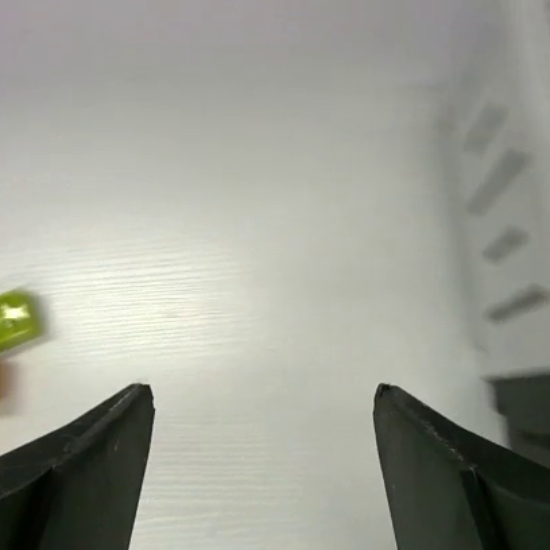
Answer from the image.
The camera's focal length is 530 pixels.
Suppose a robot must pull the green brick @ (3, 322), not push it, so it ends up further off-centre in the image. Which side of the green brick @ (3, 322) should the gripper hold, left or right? left
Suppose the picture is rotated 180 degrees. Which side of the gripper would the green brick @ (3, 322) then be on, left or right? right
